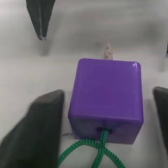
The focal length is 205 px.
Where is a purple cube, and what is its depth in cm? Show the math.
Position in the image: (106, 100)
Edge pixels: (71, 98), (142, 103)
Size in the image = sqrt((142 - 71)^2 + (103 - 98)^2) = 71 px
True size ≈ 2.9 cm
Depth = focal length * true size / size in the image = 205 * 2.9 / 71 = 8.4 cm
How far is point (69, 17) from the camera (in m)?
0.151
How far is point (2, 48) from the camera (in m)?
0.133
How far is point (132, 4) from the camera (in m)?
0.161
